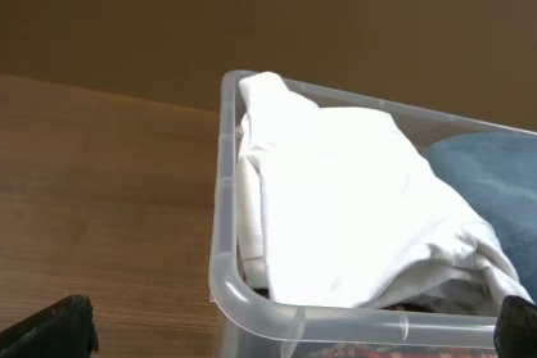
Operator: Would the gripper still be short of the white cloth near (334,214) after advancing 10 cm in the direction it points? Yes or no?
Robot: Yes.
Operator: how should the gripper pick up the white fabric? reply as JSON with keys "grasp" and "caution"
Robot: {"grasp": "pinch a raised fold near the top and lift straight up", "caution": "keep the fingers clear of the bin rim and avoid dragging other items out"}
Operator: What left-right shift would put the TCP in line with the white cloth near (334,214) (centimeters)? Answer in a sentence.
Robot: Relative to the jaws, the side-to-side position of the white cloth near (334,214) is 2.1 cm to the right.
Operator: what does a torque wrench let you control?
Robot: how tightly a fastener is turned
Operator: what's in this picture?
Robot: A clear plastic bin holding crumpled white fabric and something blue sits on a brown wood-grain surface, with dark gripper tips at the lower corners.
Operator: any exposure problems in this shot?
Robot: yes, brightest area is blown out
